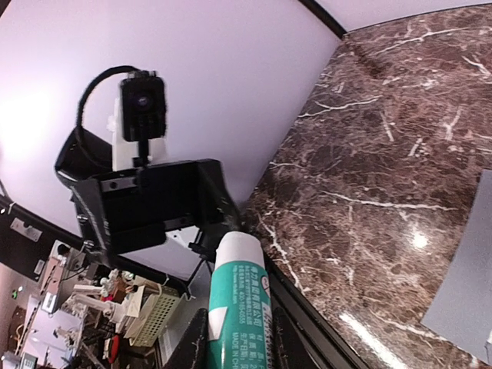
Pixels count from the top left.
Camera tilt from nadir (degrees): 64
